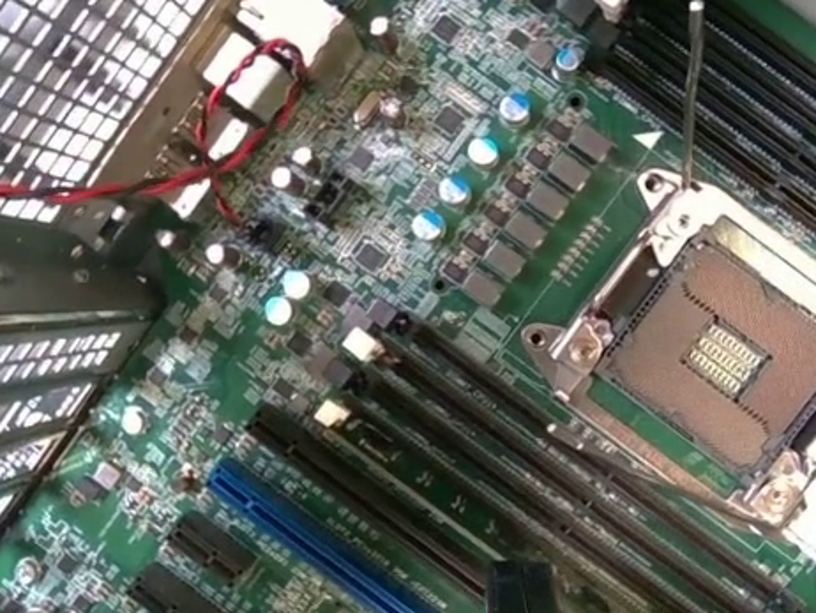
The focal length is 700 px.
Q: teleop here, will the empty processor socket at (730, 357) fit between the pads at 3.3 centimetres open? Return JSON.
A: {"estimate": false}
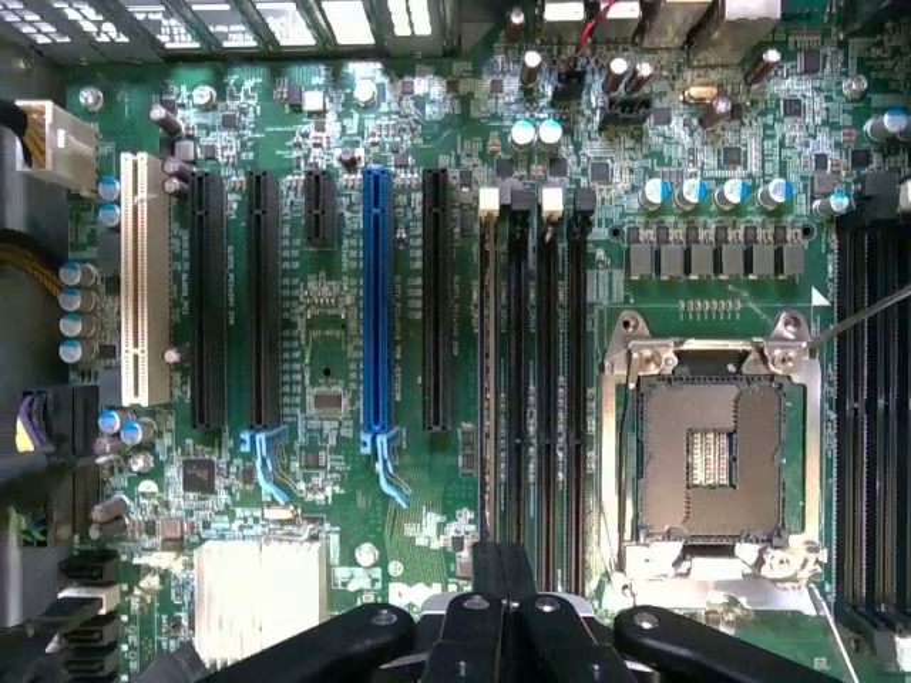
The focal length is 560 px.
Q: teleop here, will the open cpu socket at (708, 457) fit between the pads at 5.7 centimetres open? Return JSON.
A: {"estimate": false}
